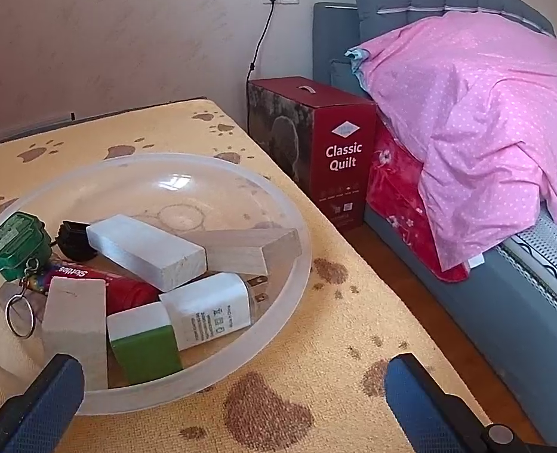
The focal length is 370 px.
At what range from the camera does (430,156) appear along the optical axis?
1.062 meters

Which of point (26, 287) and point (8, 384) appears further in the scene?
point (26, 287)

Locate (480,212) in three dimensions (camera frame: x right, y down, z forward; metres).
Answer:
(0.566, -0.046, 0.917)

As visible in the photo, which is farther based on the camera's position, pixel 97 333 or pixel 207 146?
pixel 207 146

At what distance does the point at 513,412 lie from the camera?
0.820m

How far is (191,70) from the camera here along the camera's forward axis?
4.795 feet

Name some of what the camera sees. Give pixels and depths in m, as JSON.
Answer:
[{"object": "pink spotted quilt", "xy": [491, 116], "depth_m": 0.858}]

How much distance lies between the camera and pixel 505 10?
1.576 m

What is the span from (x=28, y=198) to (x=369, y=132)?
4.052 ft

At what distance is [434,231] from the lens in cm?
108.6

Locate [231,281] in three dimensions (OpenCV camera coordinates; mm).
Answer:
(-23, 28, 185)

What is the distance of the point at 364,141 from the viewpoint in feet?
4.295

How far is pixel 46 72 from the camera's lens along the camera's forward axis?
1215mm

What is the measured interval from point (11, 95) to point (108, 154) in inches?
52.15

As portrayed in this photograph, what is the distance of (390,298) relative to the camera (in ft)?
0.739

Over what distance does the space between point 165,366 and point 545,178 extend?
104.6 cm

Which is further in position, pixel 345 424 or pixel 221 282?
pixel 221 282

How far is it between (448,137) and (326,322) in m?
0.976
